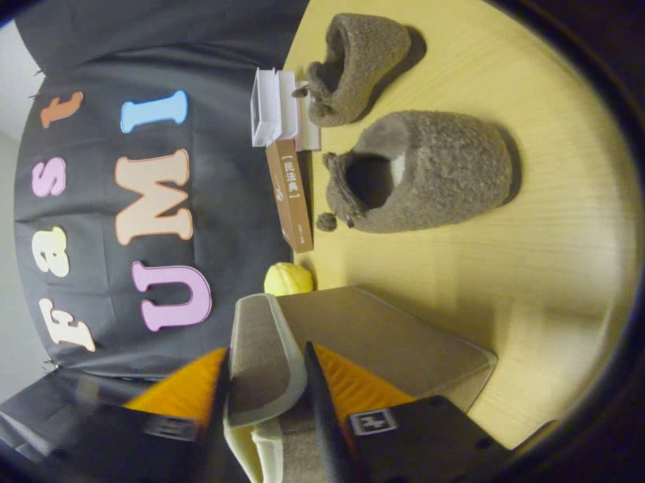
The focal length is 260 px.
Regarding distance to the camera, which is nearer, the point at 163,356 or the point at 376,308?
the point at 376,308

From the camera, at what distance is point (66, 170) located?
636 millimetres

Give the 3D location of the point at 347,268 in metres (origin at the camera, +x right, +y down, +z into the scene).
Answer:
(0.043, 0.052, 0.431)

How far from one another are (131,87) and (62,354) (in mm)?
1550

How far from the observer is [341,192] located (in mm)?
262

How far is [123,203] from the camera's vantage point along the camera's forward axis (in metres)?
0.753

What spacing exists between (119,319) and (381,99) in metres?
1.181

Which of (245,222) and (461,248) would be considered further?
(245,222)

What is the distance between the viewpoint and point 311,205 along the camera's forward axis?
59.0cm

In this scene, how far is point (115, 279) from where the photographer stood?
76.5 centimetres

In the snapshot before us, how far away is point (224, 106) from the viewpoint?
824mm

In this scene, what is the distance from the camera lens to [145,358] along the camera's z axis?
0.815 meters

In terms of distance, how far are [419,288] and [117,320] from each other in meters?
1.119

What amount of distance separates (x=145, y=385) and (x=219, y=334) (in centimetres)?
46.2

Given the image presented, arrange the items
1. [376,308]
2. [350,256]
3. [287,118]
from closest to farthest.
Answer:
[376,308], [350,256], [287,118]

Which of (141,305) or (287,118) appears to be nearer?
(287,118)

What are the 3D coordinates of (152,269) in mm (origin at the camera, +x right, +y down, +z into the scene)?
(-630, 119, 817)

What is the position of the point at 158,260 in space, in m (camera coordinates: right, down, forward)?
(-0.605, 0.080, 0.823)

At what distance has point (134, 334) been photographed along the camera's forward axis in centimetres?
80.7

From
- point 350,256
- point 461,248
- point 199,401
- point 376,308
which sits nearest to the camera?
point 199,401

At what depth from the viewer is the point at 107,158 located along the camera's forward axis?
2.309 ft

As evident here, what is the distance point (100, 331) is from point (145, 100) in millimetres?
1167

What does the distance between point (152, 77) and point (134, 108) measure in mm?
189
